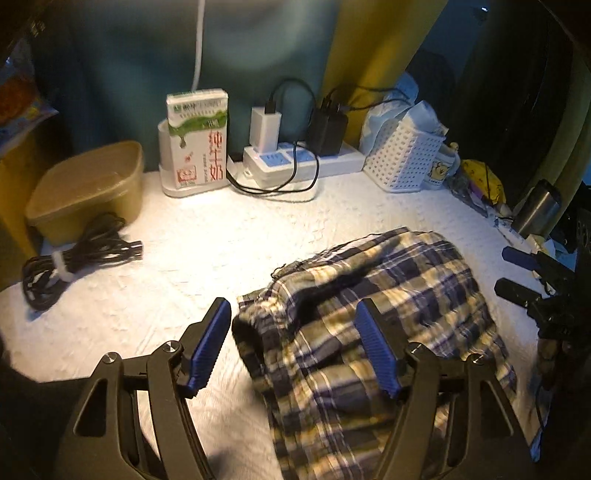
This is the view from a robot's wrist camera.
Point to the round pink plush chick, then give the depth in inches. This photo doesn't show any round pink plush chick.
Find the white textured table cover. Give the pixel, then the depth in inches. [185, 259], 7.8 inches
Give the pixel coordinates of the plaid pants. [388, 307]
